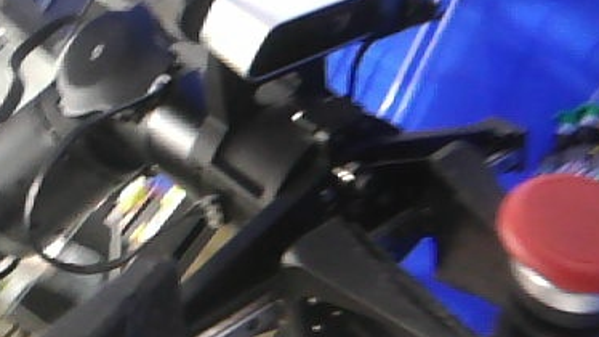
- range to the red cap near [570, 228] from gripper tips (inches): 3
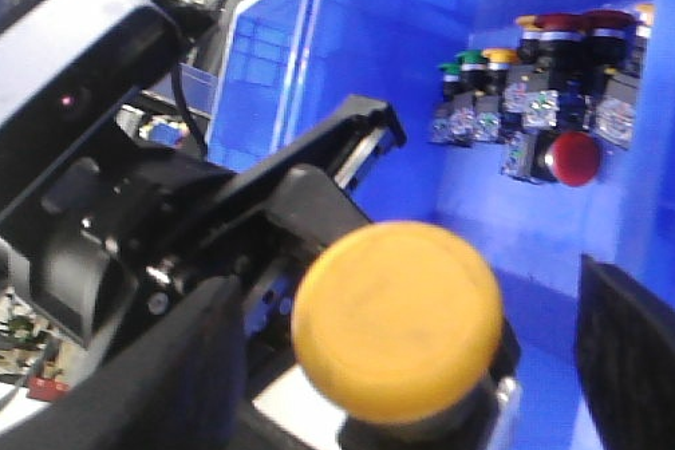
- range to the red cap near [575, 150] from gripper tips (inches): 14
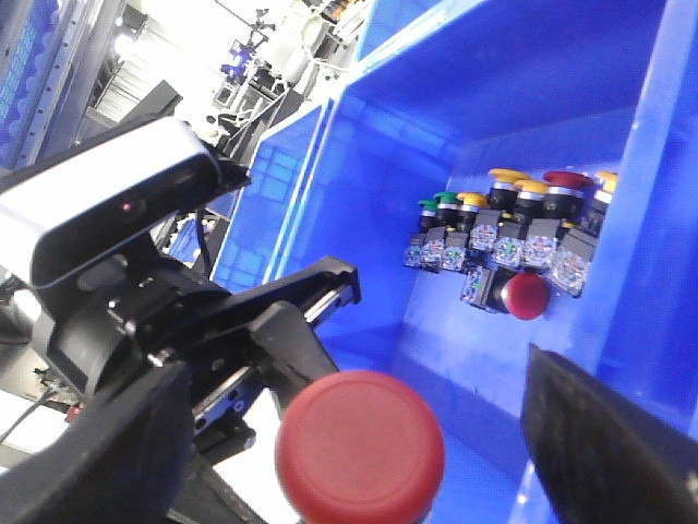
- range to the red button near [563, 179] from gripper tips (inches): 14
